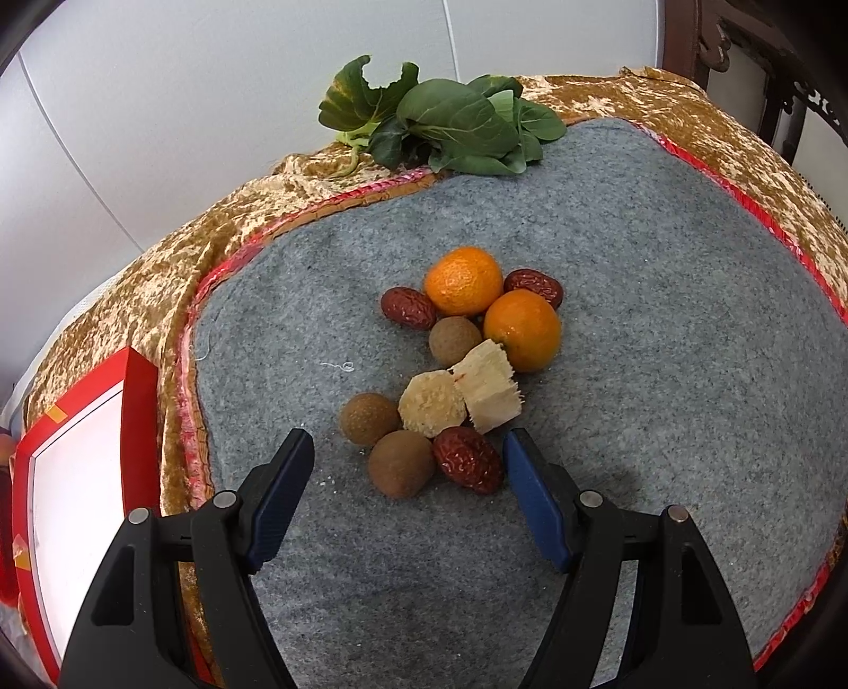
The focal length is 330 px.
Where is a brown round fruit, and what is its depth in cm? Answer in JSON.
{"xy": [402, 465], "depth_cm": 10.6}
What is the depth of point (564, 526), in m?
0.062
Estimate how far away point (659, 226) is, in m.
0.149
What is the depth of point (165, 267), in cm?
21.8
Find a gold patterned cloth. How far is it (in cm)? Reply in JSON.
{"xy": [142, 312], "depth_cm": 20.0}
